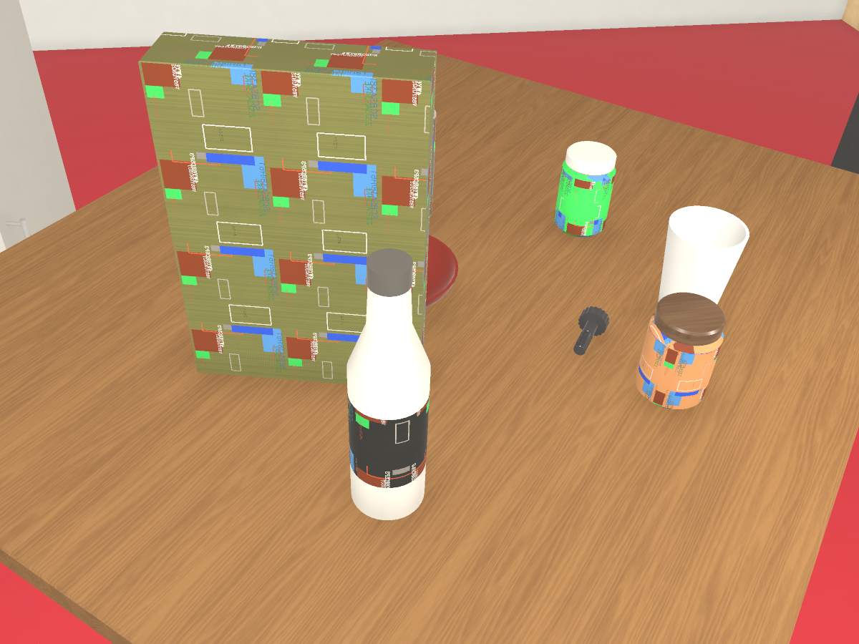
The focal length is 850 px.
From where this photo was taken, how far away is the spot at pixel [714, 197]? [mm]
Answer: 1070 millimetres.
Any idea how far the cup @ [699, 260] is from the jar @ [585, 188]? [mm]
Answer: 189 millimetres.
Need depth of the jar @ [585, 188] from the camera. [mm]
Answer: 942 millimetres.
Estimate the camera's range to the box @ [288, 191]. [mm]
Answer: 660 millimetres.
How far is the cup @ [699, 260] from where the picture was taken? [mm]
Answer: 798 millimetres.
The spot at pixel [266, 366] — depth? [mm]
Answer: 782 millimetres.
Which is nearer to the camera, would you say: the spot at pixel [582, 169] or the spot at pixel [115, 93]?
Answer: The spot at pixel [582, 169].
